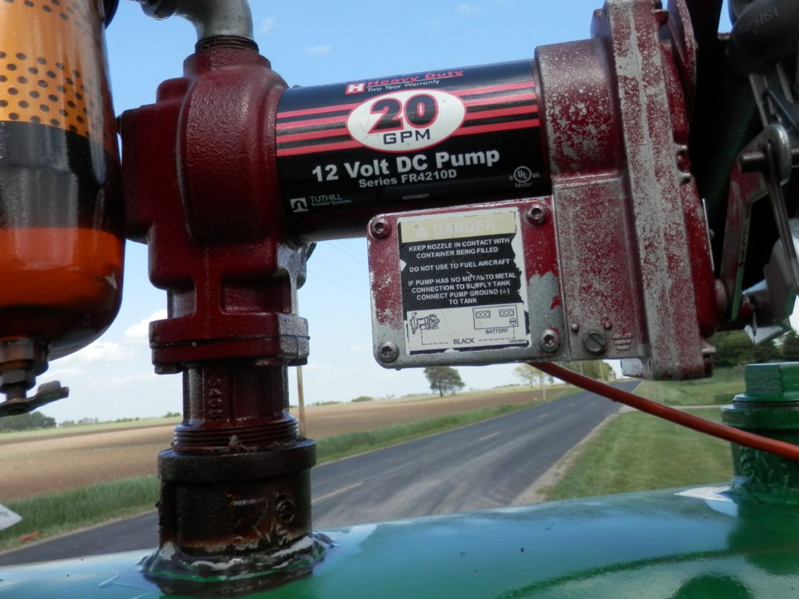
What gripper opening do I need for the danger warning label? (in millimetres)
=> 70 mm wide.
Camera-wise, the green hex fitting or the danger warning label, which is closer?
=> Looks like the danger warning label.
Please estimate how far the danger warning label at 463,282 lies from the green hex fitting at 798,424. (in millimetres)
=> Roughly 245 mm.
